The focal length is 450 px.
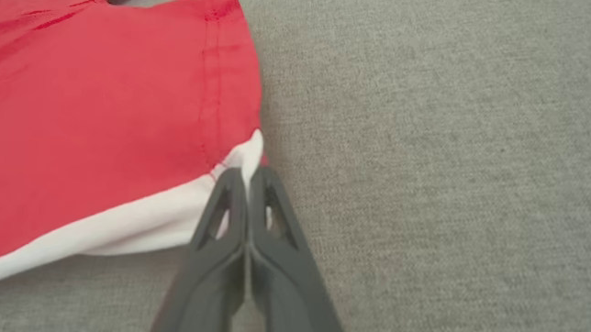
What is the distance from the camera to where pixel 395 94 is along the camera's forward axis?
0.601 feet

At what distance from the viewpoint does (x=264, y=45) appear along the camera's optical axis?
220 mm

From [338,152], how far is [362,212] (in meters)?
0.027

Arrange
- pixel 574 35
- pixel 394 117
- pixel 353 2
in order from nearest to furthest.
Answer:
pixel 394 117 < pixel 574 35 < pixel 353 2

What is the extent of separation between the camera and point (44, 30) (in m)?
0.212

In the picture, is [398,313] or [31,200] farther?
[31,200]

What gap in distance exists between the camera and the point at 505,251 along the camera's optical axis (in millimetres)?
134

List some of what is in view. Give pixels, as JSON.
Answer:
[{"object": "leg hem", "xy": [211, 78]}]

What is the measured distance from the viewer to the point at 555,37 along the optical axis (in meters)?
0.198

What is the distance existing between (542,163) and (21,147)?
7.27 inches

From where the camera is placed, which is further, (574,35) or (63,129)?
(574,35)

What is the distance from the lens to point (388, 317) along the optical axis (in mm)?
125

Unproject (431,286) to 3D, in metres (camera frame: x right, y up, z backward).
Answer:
(0.039, -0.034, -0.129)

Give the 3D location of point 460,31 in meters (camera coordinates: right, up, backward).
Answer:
(0.075, 0.061, -0.208)

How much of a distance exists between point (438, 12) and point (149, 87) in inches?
5.59

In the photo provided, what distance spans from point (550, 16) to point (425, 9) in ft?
0.179

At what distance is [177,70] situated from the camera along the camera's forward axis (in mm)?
181

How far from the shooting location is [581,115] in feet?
0.542
